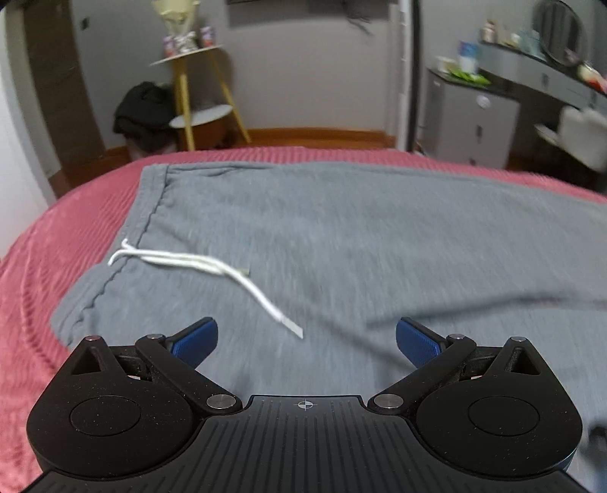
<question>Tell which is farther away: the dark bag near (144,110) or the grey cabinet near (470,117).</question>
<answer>dark bag</answer>
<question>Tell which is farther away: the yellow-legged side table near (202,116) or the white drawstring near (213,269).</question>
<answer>yellow-legged side table</answer>
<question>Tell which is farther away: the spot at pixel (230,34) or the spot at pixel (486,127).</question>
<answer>spot at pixel (230,34)</answer>
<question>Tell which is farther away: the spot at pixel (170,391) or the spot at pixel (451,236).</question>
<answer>spot at pixel (451,236)</answer>
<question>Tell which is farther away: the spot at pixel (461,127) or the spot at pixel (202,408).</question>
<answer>spot at pixel (461,127)</answer>
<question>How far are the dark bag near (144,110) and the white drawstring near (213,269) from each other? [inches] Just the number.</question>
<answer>66.5</answer>
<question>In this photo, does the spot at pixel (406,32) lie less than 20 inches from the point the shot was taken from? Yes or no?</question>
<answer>no</answer>
